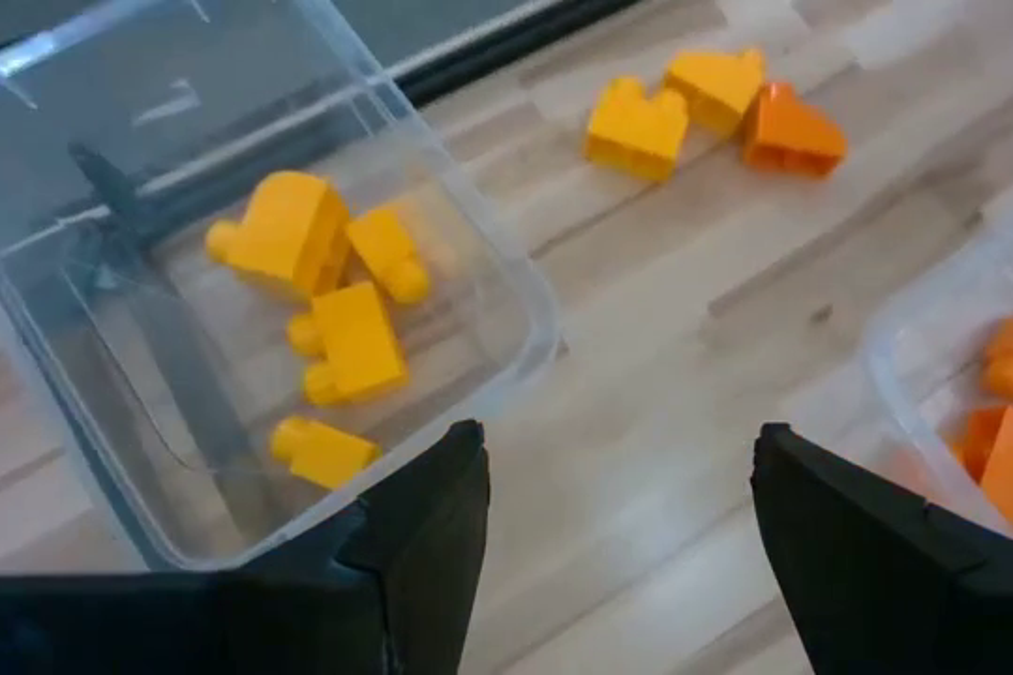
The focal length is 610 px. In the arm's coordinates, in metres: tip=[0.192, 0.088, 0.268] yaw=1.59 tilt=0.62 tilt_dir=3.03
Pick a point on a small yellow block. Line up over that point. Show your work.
Small yellow block: at (323, 452)
Spot straight below the gripper: (546, 492)
Gap right in the image ≈ -0.129 m
Gap up in the image ≈ 0.021 m
Image right, in the arm's axes = (cos(yaw), sin(yaw)) = (cos(1.59), sin(1.59)) = (-0.019, 1.000)
Image up, in the arm's axes = (-sin(yaw), cos(yaw)) = (-1.000, -0.019)
Move = gap right × image right + gap up × image up = -0.129 × (-0.019, 1.000) + 0.021 × (-1.000, -0.019) = (-0.019, -0.129) m
Goal = tip + move = (0.192, 0.088) + (-0.019, -0.129) = (0.173, -0.041) m
Length of the move = √((-0.019)² + (-0.129)²) = 0.130 m
Lined up already (within 0.02 m)? 0.130 ≥ 0.02, so no
